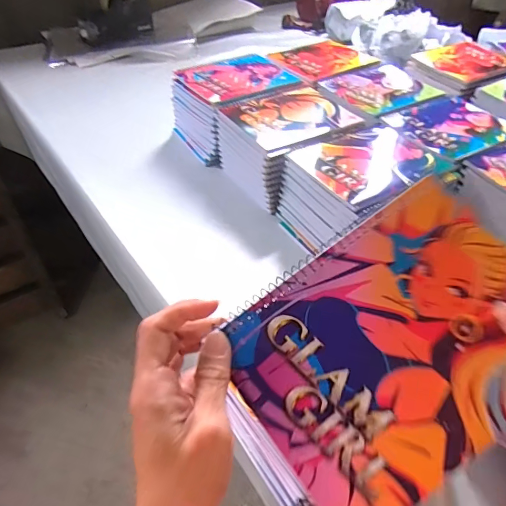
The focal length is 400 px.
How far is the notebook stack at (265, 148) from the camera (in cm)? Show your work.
Edges: (317, 90), (229, 178)
Physical span ≈ 21.4 cm
Span in the image = √((317 - 229)² + (178 - 90)²) = 124 px
Depth = focal length · physical span / span in the image = 400 · 21.4 / 124 = 69.0 cm
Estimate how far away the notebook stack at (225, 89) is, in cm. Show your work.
Edges: (283, 67), (196, 156)
Physical span ≈ 24.0 cm
Span in the image = √((283 - 196)² + (156 - 67)²) = 124 px
Depth = focal length · physical span / span in the image = 400 · 24.0 / 124 = 77.4 cm
